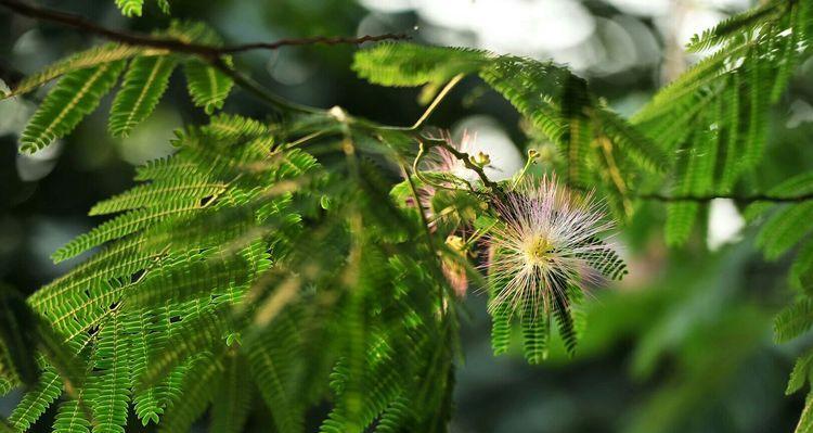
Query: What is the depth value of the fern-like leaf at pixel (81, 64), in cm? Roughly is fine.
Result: The fern-like leaf at pixel (81, 64) sits about 59 cm away.
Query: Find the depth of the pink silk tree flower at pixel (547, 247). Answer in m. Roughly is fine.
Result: Looks like 0.66 m.
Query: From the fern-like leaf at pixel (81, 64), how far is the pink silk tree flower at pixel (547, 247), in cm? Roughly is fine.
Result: Looks like 19 cm.
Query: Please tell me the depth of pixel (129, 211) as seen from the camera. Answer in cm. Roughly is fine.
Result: Somewhere near 65 cm.
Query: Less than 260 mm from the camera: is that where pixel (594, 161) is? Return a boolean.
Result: False
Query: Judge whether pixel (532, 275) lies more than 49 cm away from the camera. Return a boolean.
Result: True
